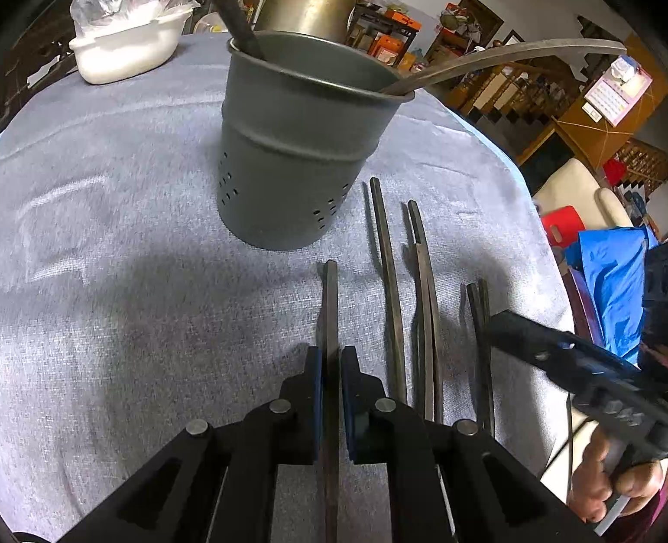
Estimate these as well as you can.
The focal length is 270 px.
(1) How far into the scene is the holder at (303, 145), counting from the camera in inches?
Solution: about 3.5 in
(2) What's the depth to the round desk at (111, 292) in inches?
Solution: about 4.0 in
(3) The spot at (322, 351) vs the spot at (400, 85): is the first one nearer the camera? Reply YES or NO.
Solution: NO
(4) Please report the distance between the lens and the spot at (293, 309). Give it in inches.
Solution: about 5.4 in
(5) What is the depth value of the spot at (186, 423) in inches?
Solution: about 3.6 in
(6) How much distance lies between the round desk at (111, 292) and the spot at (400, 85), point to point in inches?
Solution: about 6.5 in
